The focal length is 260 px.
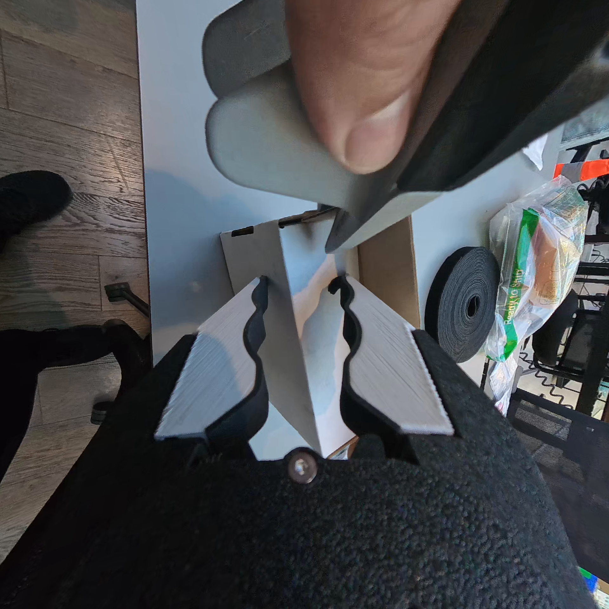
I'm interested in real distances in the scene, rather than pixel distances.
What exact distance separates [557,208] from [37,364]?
0.967 m

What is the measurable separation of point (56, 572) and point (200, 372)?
1.71 inches

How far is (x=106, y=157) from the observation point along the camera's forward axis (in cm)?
71.9

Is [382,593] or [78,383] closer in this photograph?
[382,593]

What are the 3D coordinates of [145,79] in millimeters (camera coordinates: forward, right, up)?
(165, -103, 146)

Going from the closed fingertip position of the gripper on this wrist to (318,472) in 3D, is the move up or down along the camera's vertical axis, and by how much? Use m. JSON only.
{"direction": "down", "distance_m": 0.048}

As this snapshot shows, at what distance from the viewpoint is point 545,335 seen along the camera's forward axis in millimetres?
1663

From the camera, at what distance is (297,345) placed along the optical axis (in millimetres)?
140

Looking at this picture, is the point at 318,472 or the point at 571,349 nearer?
the point at 318,472

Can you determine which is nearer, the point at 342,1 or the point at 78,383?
the point at 342,1

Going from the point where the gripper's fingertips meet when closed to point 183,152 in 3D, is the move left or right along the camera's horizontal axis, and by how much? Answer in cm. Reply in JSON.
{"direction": "left", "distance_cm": 8.7}

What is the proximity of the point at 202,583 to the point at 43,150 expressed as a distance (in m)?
0.996

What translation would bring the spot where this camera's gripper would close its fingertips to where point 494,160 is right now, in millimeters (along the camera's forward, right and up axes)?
(-102, 38, 14)

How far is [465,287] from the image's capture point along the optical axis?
0.389 meters

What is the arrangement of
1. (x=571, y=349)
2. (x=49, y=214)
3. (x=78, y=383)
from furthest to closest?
(x=571, y=349), (x=78, y=383), (x=49, y=214)

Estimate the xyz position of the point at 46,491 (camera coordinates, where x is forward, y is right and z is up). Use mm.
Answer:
(780, -786, -571)

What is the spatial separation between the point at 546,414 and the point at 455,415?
47.15 inches

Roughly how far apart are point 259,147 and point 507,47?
0.047 metres

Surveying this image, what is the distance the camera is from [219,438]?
0.208 ft

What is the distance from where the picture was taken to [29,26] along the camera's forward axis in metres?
0.606

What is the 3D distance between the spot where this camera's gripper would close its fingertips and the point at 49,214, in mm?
860

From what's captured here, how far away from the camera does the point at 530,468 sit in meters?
0.056

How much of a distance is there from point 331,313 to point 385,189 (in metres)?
0.088

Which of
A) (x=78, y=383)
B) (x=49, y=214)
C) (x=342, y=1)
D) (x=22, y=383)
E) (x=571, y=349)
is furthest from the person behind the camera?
(x=571, y=349)

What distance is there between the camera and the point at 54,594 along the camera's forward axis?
39 mm

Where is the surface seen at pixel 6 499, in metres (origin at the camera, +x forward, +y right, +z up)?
(0.732, -0.853, -0.557)

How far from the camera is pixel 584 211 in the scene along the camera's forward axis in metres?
0.398
